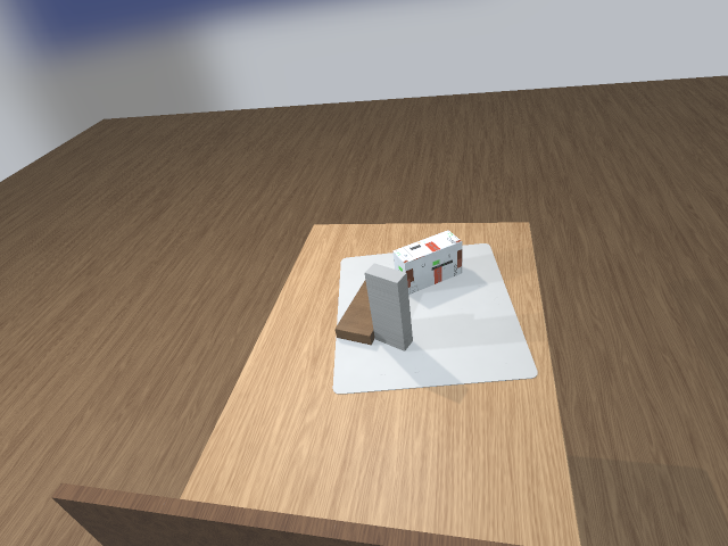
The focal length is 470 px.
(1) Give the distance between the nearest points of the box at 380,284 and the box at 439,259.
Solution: 14 centimetres.
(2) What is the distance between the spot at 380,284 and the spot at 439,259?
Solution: 28 centimetres.
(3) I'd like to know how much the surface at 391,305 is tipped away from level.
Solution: 90°.
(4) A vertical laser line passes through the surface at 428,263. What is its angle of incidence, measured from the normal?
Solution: 90°.
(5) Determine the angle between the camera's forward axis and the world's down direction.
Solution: 53°.
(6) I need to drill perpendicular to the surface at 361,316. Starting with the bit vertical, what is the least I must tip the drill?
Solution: 0°.
